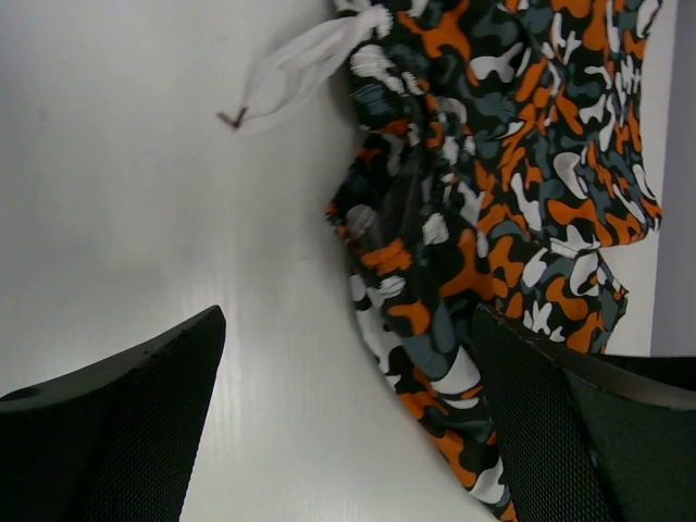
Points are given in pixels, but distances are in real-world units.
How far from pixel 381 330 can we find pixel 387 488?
0.431 feet

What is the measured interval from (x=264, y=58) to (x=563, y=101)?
1.091ft

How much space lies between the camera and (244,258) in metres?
0.218

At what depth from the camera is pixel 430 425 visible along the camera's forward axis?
293 millimetres

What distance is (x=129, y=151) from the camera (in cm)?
17.9

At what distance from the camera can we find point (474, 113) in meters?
0.284

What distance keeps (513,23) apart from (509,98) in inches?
1.95

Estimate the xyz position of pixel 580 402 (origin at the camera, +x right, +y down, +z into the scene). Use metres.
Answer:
(0.045, 0.026, 0.074)

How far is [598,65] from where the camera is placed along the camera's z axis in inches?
16.88

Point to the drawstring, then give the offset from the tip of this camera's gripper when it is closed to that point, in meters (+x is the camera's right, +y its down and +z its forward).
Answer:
[305,65], offset (-0.015, -0.123, 0.072)

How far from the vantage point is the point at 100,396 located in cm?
7.4

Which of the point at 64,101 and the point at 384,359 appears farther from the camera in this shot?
the point at 384,359

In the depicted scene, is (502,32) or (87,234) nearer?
(87,234)

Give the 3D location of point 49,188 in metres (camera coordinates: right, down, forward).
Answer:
(-0.113, -0.028, 0.163)

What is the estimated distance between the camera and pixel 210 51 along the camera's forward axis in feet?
0.644

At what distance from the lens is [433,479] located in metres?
0.334

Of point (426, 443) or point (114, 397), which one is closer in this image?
point (114, 397)

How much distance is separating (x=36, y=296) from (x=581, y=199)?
0.445 m
